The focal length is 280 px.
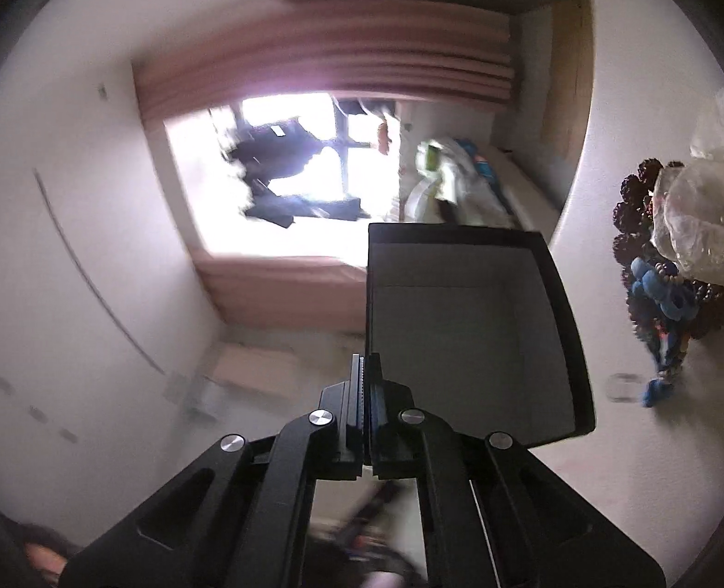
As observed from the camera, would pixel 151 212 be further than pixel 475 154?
Yes

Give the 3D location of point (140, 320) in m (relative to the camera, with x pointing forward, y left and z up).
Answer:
(1.701, 1.713, -0.211)

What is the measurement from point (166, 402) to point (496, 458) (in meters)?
2.751

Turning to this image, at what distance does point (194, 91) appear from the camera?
1202 millimetres

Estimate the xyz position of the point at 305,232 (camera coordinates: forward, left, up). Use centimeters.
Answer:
(267.3, 54.3, 60.0)

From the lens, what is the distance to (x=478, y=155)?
41.84 inches

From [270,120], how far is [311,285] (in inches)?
60.69

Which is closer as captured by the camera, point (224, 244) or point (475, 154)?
point (475, 154)

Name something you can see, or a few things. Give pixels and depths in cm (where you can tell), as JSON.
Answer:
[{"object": "black box", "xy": [473, 335], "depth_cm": 15.3}, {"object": "tabletop", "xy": [639, 455]}]

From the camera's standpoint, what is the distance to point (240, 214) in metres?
2.467

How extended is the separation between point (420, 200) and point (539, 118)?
0.783 meters

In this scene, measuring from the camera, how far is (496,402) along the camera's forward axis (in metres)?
0.134

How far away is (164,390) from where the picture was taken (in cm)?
193.4

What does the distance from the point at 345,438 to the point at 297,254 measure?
2266 mm

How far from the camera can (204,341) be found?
8.238ft

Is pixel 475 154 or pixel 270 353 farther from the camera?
pixel 270 353

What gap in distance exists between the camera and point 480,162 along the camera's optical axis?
0.986 meters

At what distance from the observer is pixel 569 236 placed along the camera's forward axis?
215mm
